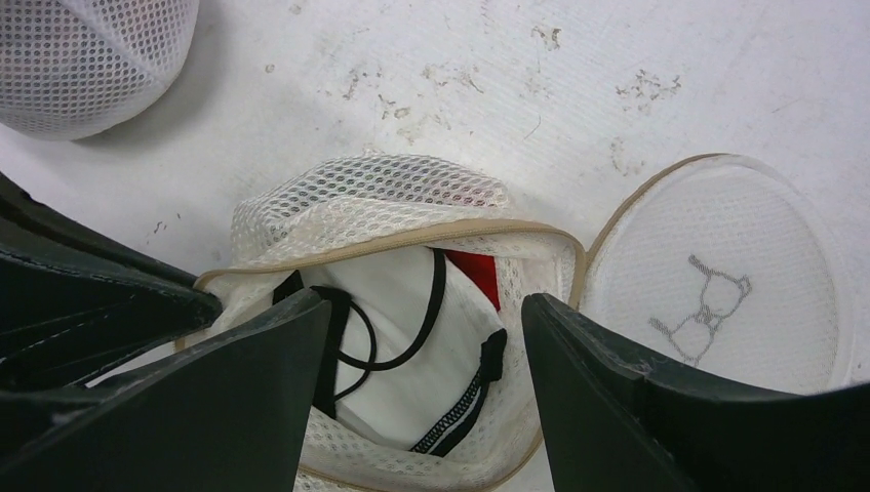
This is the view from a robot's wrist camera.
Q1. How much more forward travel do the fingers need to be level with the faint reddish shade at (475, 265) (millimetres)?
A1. Approx. 29 millimetres.

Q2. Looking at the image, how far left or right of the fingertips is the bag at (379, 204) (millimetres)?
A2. Left: 17 millimetres.

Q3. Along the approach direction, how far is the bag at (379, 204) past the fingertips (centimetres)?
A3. Approx. 4 centimetres.

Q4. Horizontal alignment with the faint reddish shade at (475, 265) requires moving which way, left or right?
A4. Right.

